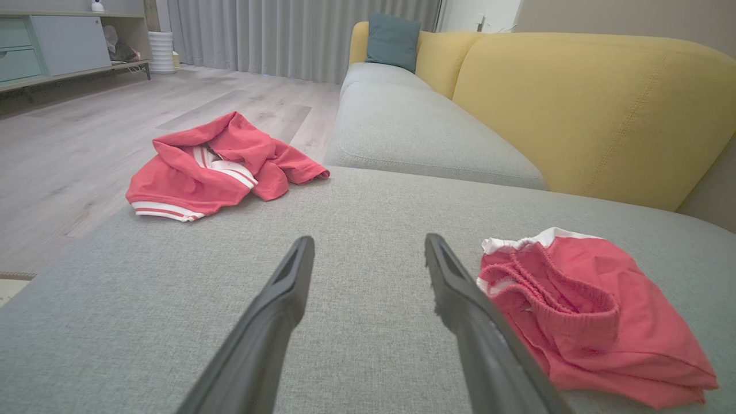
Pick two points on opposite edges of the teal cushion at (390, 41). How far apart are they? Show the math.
Real size ≈ 42.9 cm
Opposite edges: (368, 36), (415, 47)
Size in pixels = √((415 - 368)² + (47 - 36)²) = 48 px
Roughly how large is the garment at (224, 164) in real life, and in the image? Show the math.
Real size ≈ 19.6 cm
Opposite edges: (127, 198), (286, 144)
Size in pixels = √((286 - 127)² + (198 - 144)²) = 168 px
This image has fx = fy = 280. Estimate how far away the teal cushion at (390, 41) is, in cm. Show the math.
Depth = focal length × real size / size in pixels = 280 × 42.9 / 48 = 250.2 cm
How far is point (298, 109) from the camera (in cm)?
219.2
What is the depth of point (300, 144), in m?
1.58
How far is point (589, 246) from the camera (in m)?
0.27
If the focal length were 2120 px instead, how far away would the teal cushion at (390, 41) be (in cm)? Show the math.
Depth = focal length × real size / size in pixels = 2120 × 42.9 / 48 = 1894.8 cm
